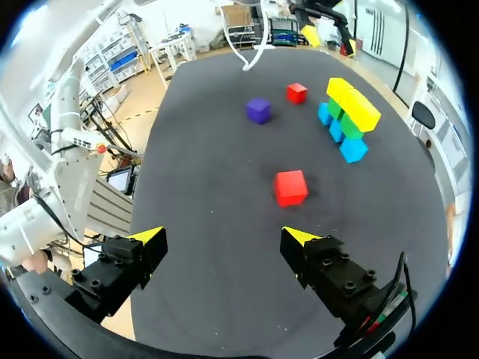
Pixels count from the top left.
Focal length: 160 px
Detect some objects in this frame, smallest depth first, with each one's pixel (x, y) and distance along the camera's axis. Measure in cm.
yellow block: [301, 237], 7.9 cm
yellow block: [145, 236], 8.4 cm
red cube: [290, 188], 15.6 cm
yellow block: [336, 88], 16.6 cm
green cube: [350, 131], 16.9 cm
blue cube: [353, 150], 17.3 cm
green cube: [334, 108], 19.2 cm
blue cube: [335, 131], 20.8 cm
blue cube: [324, 115], 22.6 cm
purple cube: [258, 109], 23.1 cm
red cube: [296, 93], 25.4 cm
blue storage bin: [132, 55], 250.1 cm

